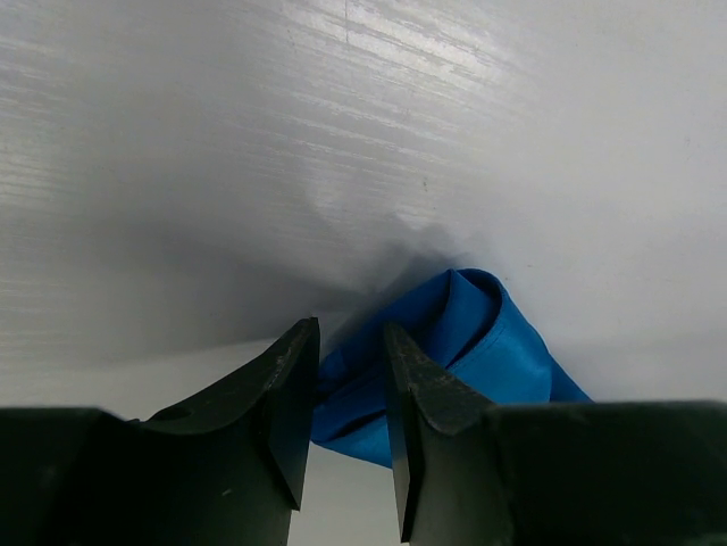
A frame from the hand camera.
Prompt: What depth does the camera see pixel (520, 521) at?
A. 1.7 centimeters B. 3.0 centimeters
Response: B.

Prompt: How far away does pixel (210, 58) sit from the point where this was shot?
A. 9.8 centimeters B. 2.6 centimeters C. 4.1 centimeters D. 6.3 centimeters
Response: A.

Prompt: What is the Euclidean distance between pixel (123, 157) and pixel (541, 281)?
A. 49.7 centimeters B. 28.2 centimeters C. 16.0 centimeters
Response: C.

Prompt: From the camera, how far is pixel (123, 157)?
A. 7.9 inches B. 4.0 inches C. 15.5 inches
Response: B.

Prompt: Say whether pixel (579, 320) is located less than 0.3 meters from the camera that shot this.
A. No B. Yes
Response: B.

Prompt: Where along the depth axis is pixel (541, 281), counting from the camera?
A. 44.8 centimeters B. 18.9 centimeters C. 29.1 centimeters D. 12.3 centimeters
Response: B.

